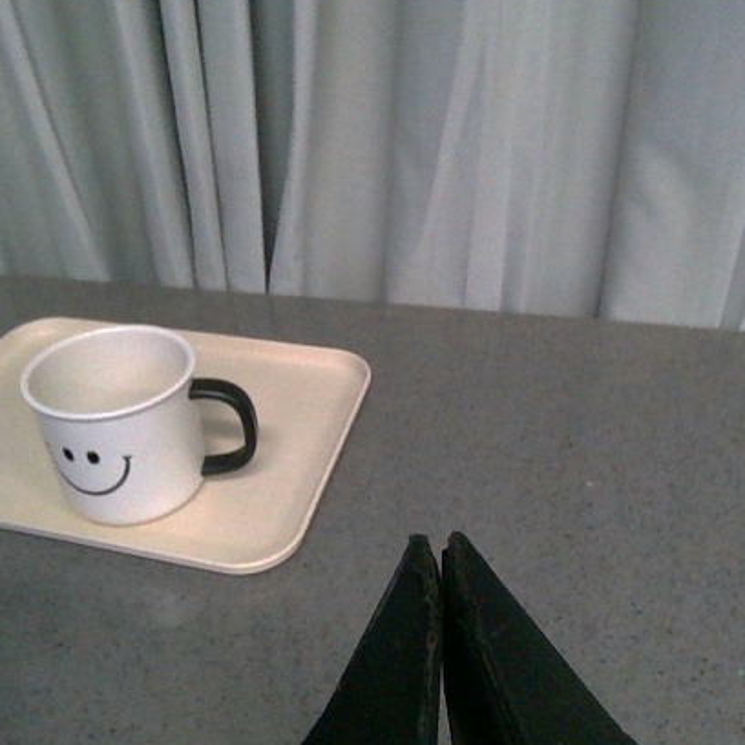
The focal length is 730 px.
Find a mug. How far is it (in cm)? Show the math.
Pixel: (114, 391)
Edge pixels: (108, 327), (181, 505)
Size in pixels = √((181 - 108)² + (505 - 327)²) = 192 px
Physical size ≈ 11.7 cm
Depth = focal length × physical size / size in pixels = 730 × 11.7 / 192 = 44.5 cm
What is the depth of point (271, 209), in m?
0.66
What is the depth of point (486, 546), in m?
0.41
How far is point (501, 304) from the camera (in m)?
0.65
